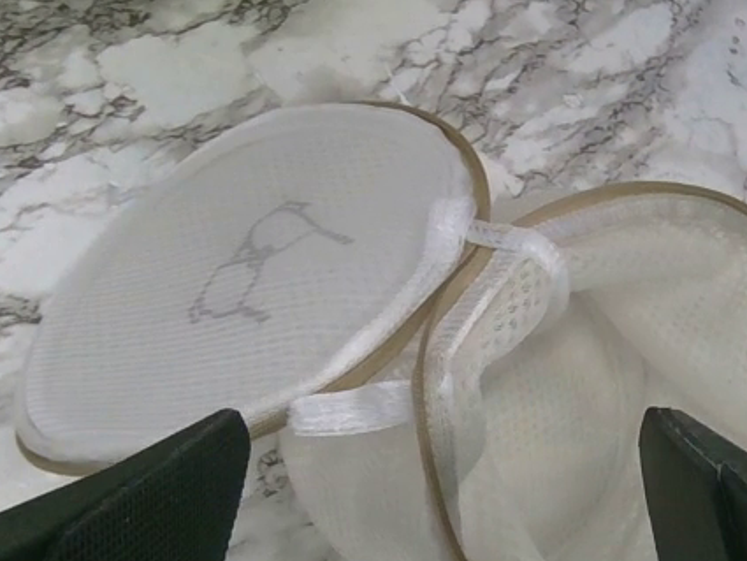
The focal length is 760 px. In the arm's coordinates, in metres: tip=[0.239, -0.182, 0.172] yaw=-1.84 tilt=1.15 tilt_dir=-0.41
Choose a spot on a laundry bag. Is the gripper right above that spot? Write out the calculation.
Laundry bag: at (454, 347)
Going straight down, the gripper lands at: (409, 439)
Error right in the picture ≈ 0.010 m
Error up in the picture ≈ 0.023 m
Picture right, in the arm's axes = (cos(yaw), sin(yaw)) = (cos(-1.84), sin(-1.84)) = (-0.266, -0.964)
Picture up, in the arm's axes = (-sin(yaw), cos(yaw)) = (0.964, -0.266)
Move = error right × picture right + error up × picture up = 0.010 × (-0.266, -0.964) + 0.023 × (0.964, -0.266) = (0.020, -0.016) m
Target = tip + move = (0.239, -0.182) + (0.020, -0.016) = (0.259, -0.198) m
Length of the move = √(0.020² + (-0.016)²) = 0.026 m
Lined up (within 0.02 m)? 0.026 ≥ 0.02, so no
